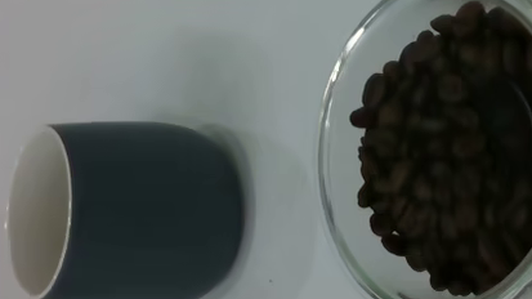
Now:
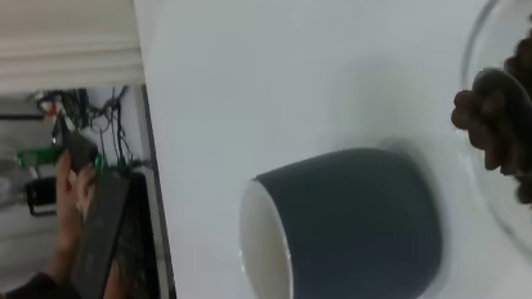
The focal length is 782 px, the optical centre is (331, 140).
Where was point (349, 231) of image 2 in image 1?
[146, 211]
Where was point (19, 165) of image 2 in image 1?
out of view
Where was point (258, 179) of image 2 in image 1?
[54, 128]
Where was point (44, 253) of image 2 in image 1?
out of view
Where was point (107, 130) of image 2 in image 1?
out of view
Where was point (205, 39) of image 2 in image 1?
out of view
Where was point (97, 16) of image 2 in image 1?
out of view
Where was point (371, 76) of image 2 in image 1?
[211, 54]
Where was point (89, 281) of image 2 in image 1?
out of view
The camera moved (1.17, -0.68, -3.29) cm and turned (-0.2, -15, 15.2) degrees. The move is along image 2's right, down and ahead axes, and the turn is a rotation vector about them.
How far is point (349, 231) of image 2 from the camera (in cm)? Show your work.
Same point in image 1: (146, 211)
Lens distortion: small
With the camera's turn undone = (146, 211) rotated by (0.2, 15, -15.2) degrees = (376, 225)
Shift in x = 376 − 349 = 27 px
Pixels from centre = 376 − 331 = 45 px
Depth = (focal length × move right − pixels from centre × move ahead) ÷ shift = (782 × 1.17 − 45 × (-3.29)) ÷ 27 = (914.94 − (-148.05)) ÷ 27 = 1062.99 ÷ 27 = 39.4 cm
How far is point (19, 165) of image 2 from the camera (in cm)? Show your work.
Same point in image 1: out of view, so can't triangulate
Depth by eye ≈ 264.5 cm
